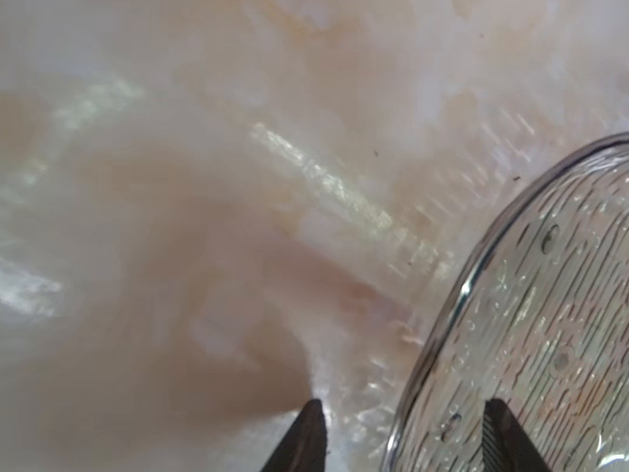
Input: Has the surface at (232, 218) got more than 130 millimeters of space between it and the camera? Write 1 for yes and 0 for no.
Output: 0
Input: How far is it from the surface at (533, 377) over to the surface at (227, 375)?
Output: 97 millimeters
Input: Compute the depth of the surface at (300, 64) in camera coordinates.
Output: 83 millimeters
